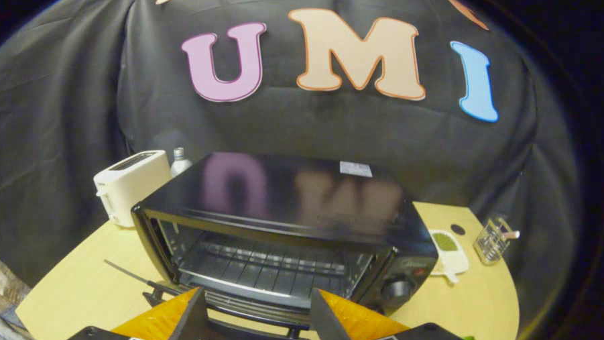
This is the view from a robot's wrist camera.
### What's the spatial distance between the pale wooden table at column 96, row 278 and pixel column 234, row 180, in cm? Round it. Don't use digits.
Thirty-eight centimetres

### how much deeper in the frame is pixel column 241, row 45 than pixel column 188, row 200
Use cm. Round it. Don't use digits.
Thirty-two centimetres

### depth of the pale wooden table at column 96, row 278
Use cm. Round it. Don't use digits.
Twenty-three centimetres

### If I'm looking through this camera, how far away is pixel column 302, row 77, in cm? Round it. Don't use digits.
Fifty-six centimetres

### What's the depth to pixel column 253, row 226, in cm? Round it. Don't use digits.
Eighteen centimetres

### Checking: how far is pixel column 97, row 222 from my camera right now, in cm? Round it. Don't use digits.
Fifty-one centimetres

